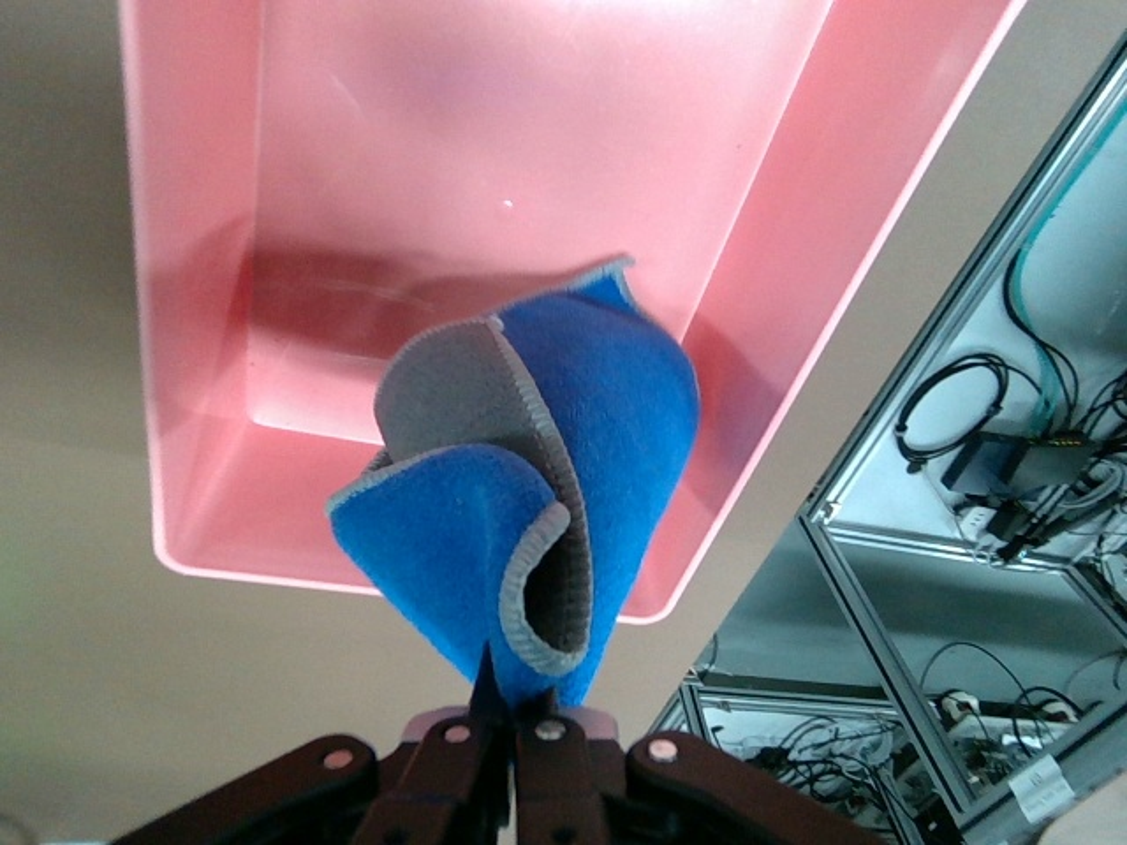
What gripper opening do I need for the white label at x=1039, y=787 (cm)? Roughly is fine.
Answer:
7cm
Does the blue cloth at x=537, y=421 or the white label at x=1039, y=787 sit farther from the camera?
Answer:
The white label
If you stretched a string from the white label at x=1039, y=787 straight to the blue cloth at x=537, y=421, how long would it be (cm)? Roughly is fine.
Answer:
101cm
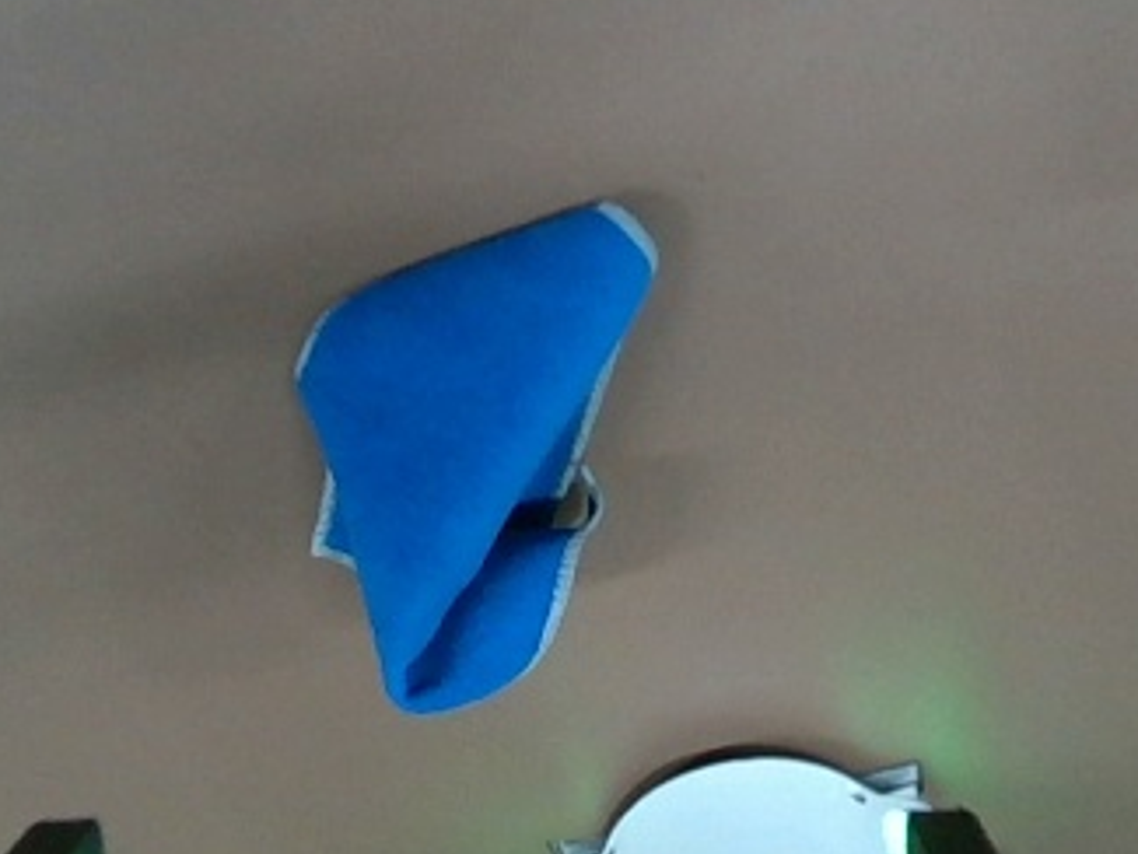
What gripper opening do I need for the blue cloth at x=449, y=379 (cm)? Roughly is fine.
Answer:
12cm
